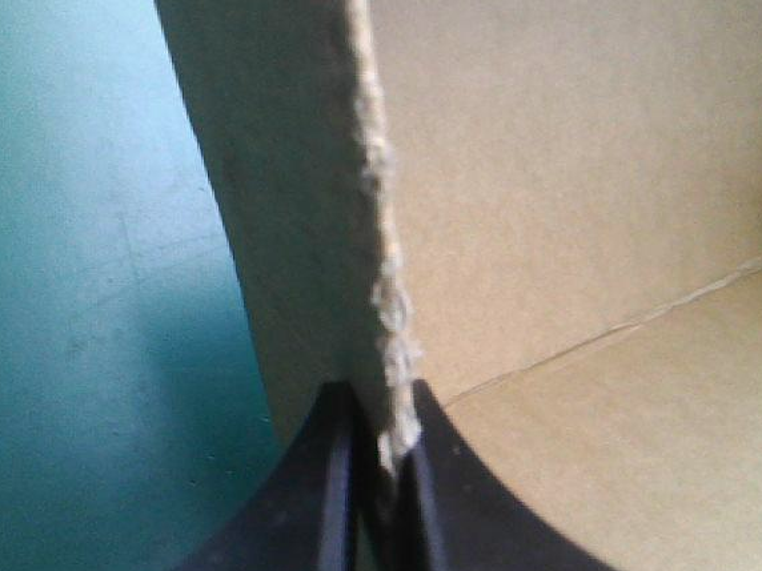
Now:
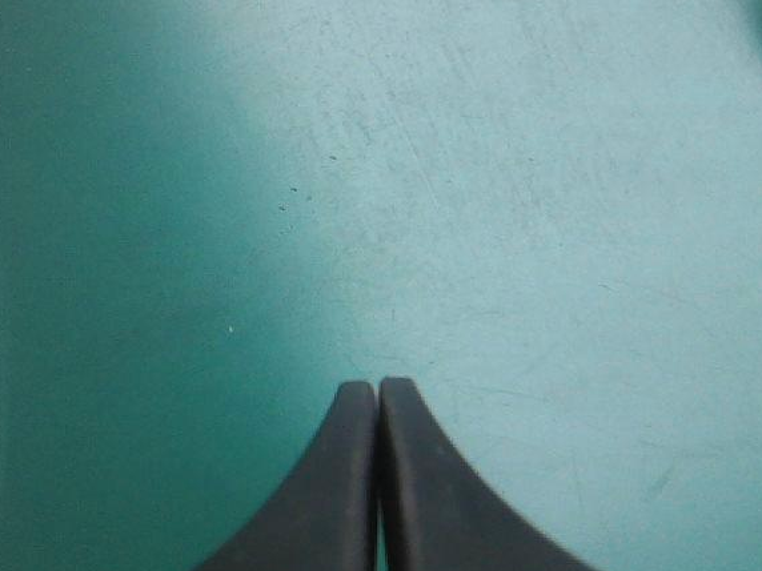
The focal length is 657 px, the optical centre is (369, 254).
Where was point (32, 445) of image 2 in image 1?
out of view
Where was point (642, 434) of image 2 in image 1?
out of view
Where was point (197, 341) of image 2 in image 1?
out of view
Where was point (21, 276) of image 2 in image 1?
out of view
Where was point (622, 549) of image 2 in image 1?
out of view
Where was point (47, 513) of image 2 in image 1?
out of view
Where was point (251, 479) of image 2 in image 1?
out of view
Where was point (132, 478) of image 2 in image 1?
out of view
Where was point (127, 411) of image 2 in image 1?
out of view
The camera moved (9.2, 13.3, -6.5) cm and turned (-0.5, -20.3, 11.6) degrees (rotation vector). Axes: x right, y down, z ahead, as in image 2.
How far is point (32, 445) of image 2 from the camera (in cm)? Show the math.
Match in image 1: out of view, so can't triangulate
Estimated depth ≈ 34.9 cm
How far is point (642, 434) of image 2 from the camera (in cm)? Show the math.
Match in image 1: out of view, so can't triangulate
Estimated depth ≈ 32.9 cm
